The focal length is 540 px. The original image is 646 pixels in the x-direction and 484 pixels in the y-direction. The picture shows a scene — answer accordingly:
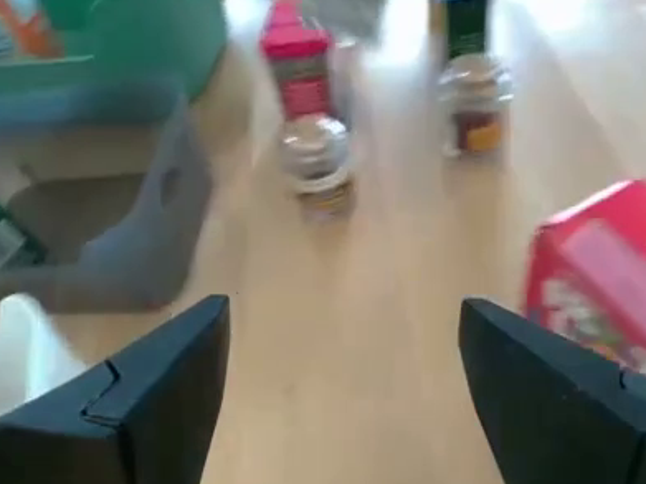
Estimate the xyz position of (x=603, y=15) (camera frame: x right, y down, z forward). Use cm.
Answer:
(21.8, -17.6, 42.1)

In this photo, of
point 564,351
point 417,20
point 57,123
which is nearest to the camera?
point 564,351

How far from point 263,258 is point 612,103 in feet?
0.832

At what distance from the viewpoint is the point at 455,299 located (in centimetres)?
29.7

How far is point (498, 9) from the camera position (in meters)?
0.455

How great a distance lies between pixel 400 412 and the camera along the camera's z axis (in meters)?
0.266

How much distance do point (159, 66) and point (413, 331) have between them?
0.284 meters

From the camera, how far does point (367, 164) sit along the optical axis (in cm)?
37.3

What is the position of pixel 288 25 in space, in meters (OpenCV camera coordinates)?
(-0.023, -0.143, 0.348)

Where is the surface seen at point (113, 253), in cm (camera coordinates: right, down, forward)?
(-11.1, 0.6, 27.6)

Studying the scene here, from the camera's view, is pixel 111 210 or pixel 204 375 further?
pixel 111 210

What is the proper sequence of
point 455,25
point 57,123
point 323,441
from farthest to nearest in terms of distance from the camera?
1. point 57,123
2. point 455,25
3. point 323,441

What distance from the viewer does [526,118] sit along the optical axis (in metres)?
0.370

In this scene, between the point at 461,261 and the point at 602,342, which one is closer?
the point at 602,342

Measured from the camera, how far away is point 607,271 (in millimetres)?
154

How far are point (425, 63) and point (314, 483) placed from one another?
0.323 meters

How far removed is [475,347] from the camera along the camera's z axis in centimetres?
10.0

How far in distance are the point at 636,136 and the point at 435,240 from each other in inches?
5.76

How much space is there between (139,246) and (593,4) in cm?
40.0

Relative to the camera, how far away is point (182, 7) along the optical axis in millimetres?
404

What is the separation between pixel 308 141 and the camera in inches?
12.37

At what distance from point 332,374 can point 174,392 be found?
0.716 ft

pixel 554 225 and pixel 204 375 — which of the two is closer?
pixel 204 375
